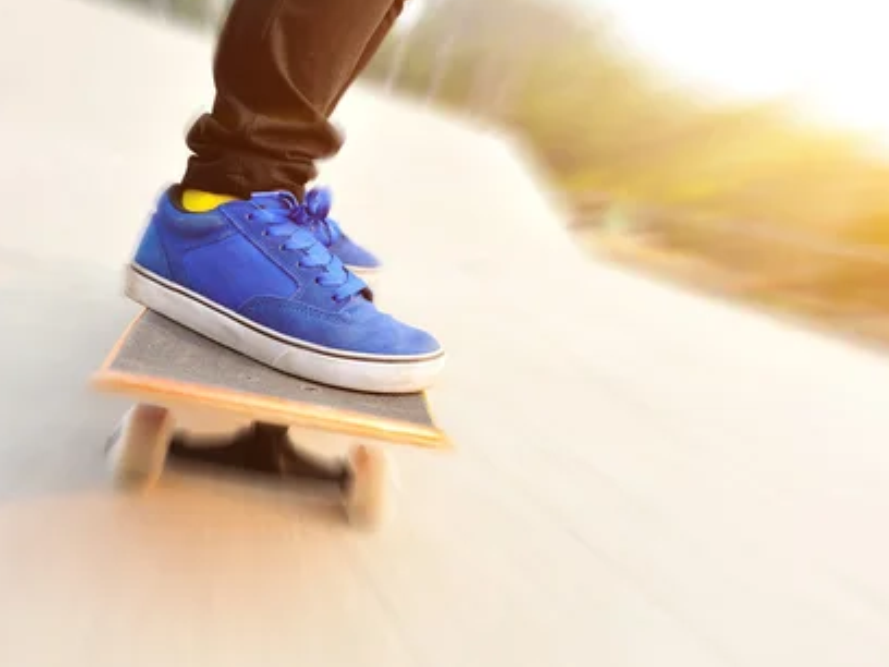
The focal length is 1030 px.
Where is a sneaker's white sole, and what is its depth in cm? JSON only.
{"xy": [279, 345], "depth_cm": 61.9}
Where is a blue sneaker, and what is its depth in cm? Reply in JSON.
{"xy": [275, 295], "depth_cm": 62.5}
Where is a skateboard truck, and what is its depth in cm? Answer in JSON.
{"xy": [245, 454], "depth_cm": 67.3}
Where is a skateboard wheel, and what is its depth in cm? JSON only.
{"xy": [140, 447], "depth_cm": 61.5}
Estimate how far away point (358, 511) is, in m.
0.644
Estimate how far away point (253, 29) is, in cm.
61.5
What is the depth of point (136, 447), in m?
0.614
